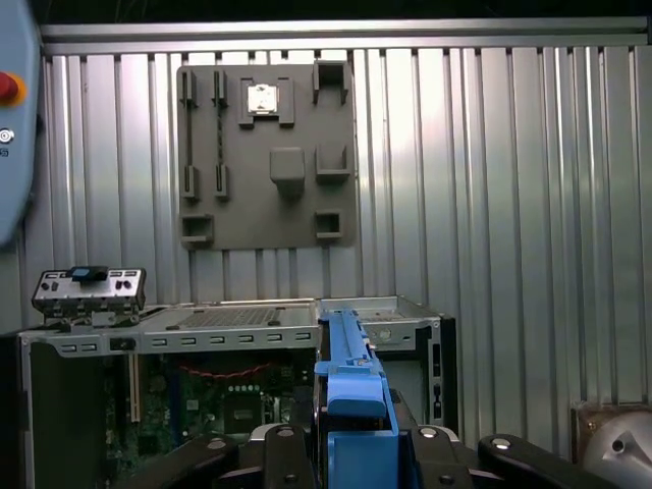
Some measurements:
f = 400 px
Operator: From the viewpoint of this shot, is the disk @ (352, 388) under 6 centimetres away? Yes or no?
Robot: No
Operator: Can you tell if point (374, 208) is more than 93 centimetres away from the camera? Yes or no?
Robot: No
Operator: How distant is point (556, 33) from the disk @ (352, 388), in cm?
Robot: 56.9 centimetres
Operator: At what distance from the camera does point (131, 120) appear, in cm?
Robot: 47.8 centimetres
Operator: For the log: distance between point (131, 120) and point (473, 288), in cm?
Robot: 46.1 centimetres
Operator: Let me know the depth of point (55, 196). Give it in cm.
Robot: 47.4 centimetres
